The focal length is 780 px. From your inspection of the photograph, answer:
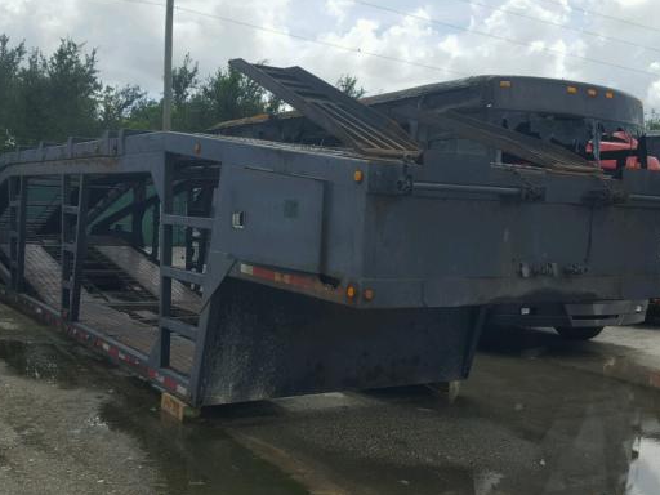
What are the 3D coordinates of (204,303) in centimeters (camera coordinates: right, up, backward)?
(-92, -41, -572)

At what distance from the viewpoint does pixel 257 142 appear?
5.69 meters

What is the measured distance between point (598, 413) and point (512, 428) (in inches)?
45.1

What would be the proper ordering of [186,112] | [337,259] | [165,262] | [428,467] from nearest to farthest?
1. [337,259]
2. [428,467]
3. [165,262]
4. [186,112]

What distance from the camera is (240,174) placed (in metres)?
5.37

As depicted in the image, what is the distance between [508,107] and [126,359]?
13.6 feet

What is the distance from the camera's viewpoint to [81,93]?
3226 cm

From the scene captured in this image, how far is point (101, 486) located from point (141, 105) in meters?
53.2

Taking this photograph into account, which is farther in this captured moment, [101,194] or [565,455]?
[101,194]

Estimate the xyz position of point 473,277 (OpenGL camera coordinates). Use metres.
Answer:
(0.88, -0.18, -4.77)

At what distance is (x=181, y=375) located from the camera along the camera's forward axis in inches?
243

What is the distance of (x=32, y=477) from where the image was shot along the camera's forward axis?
4724 mm

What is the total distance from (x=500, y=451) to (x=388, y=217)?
7.70 feet

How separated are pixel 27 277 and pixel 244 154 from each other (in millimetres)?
6271

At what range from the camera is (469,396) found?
7340mm

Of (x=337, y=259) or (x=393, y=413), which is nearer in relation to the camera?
(x=337, y=259)

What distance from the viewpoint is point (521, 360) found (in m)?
9.25

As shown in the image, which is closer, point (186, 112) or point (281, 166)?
point (281, 166)

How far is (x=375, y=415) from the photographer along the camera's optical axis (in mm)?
6592

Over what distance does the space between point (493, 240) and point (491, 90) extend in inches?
112

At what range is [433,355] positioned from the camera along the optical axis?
689 centimetres

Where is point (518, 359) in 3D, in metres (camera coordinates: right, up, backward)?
(2.26, -1.33, -9.32)

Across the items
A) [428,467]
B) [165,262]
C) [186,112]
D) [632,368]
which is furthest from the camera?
[186,112]
